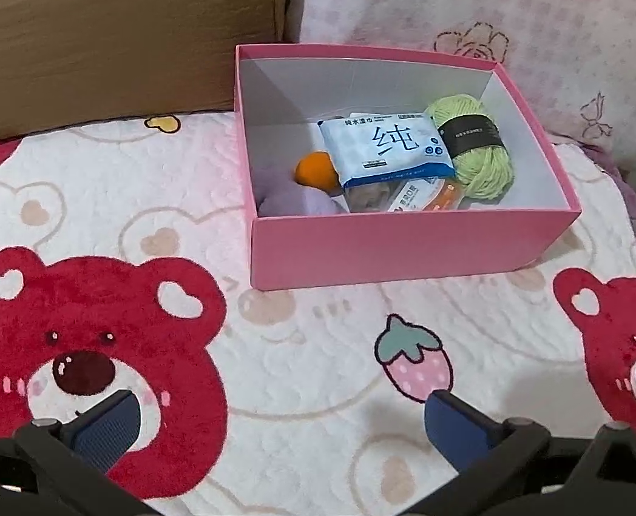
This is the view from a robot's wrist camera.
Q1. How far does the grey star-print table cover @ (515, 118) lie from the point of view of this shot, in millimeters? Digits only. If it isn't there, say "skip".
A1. skip

Q2. How much depth separates point (561, 399) from point (259, 102), in millimeters? Digits only.
A2. 81

Q3. Between the bed cover @ (304, 352) and point (82, 254), how far is it, in millimeters? Digits only. If it isn't there, say "skip".
A3. 218

Q4. Range to point (437, 143), in millimeters? Digits only.
A4. 417

